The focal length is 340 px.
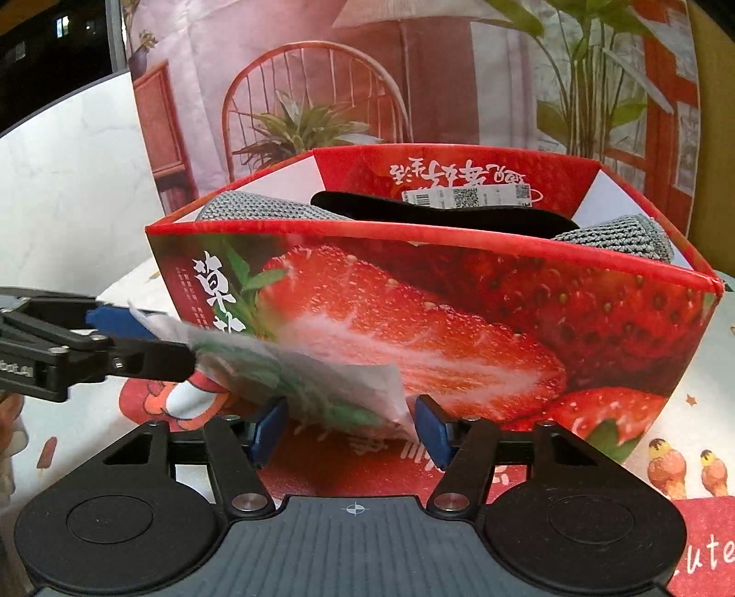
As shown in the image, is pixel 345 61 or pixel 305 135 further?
pixel 305 135

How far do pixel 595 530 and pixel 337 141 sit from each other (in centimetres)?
62.3

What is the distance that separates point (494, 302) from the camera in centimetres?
11.8

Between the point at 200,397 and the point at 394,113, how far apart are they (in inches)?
19.62

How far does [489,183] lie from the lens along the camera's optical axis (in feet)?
0.931

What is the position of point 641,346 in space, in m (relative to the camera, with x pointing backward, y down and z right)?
(-0.096, 0.009, 0.110)

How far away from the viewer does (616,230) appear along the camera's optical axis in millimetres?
113

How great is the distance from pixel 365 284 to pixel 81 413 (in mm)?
288

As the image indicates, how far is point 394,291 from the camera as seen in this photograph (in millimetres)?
135

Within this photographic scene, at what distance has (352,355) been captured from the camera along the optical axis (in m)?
0.167

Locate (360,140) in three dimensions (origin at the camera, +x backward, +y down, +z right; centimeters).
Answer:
(-53.2, -31.1, 1.4)

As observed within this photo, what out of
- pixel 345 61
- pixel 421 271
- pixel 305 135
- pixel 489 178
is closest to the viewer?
pixel 421 271

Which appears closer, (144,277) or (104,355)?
(104,355)

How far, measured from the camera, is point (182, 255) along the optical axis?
0.598 feet

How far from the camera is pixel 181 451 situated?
3.13 inches

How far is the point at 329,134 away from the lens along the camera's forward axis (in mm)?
544

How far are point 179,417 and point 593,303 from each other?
0.852 feet

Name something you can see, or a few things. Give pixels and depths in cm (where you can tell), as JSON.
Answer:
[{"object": "cartoon-print tablecloth", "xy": [689, 459]}, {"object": "white-and-green soft packet", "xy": [299, 372]}, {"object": "red strawberry-print box", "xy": [506, 322], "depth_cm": 12.0}]
